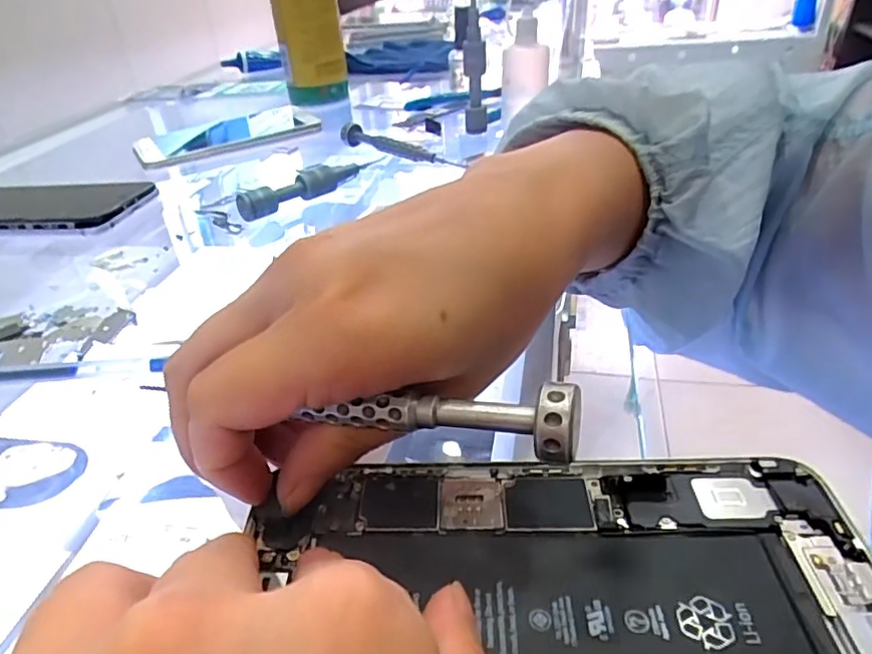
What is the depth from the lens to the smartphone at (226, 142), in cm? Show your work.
Opposite edges: (135, 156), (314, 115)
Physical span parallel to the image plane ≈ 15.9 cm
Span in the image = √((314 − 135)² + (156 − 115)²) = 184 px
Focal length ≈ 580 px
Distance from the camera = focal length × physical span ÷ span in the image = 580 × 15.9 ÷ 184 = 50.1 cm
